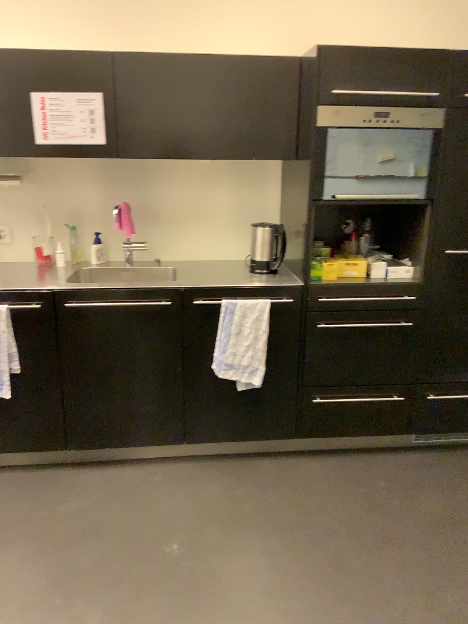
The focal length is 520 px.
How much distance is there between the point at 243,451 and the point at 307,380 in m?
0.48

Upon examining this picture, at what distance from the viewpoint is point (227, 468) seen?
8.23 ft

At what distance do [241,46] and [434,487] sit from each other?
2.32m

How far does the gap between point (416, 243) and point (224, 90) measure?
3.69ft

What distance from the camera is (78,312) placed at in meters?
2.27

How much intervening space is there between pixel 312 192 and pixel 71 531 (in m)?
1.72

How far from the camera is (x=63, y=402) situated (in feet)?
7.81

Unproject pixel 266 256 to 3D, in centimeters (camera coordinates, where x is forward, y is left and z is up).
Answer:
(250, -16, 24)

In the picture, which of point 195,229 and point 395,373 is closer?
point 395,373

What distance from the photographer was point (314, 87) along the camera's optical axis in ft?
6.96

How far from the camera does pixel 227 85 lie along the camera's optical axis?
232cm

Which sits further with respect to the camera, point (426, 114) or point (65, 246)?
point (65, 246)

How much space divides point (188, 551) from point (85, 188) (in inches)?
71.9

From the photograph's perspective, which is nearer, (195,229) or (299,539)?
(299,539)

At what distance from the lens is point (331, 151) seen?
221 cm

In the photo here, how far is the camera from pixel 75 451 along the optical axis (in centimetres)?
246

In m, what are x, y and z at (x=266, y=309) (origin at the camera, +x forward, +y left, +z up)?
(2.37, -0.15, -0.02)

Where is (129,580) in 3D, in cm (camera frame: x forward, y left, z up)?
(182, 37, -97)

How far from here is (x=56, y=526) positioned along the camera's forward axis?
208cm

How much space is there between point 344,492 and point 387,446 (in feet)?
1.54

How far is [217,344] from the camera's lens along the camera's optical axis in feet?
7.72

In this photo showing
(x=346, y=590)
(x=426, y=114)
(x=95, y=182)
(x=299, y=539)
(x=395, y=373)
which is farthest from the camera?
(x=95, y=182)

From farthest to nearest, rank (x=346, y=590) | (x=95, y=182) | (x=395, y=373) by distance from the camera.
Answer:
(x=95, y=182)
(x=395, y=373)
(x=346, y=590)
